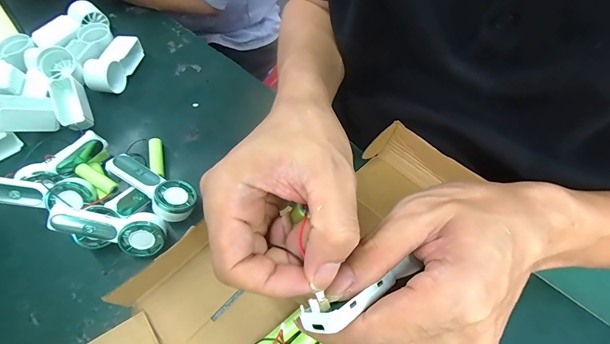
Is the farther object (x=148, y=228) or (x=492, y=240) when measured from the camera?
(x=148, y=228)

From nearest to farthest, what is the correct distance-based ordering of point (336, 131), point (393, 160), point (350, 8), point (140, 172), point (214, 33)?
point (336, 131) → point (350, 8) → point (140, 172) → point (393, 160) → point (214, 33)

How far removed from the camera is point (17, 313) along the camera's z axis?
28.6 centimetres

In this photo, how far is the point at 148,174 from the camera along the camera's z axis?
1.051 feet

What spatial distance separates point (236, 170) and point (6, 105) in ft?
1.128

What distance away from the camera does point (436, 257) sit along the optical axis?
0.511 feet

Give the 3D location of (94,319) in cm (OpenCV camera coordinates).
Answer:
(-18.7, 13.1, 28.5)

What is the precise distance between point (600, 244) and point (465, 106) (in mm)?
135

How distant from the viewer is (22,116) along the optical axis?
35.0cm

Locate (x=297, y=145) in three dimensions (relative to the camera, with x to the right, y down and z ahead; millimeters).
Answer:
(-4, -14, 172)

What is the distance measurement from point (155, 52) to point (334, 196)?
423 millimetres

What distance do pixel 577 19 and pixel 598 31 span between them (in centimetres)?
1.2

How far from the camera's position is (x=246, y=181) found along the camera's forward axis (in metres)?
0.158

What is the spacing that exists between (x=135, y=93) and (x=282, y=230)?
33.6 centimetres

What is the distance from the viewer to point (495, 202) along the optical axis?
0.171 metres

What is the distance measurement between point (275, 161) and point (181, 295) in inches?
7.55

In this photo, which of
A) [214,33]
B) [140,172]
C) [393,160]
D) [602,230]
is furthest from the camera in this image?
[214,33]

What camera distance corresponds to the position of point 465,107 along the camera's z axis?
0.911 ft

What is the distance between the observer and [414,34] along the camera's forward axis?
255 millimetres

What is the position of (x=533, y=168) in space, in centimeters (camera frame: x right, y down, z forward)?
(18.9, -0.3, 26.5)

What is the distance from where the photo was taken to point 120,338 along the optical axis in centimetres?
25.6

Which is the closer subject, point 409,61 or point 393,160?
point 409,61

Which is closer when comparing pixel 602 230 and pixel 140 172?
pixel 602 230
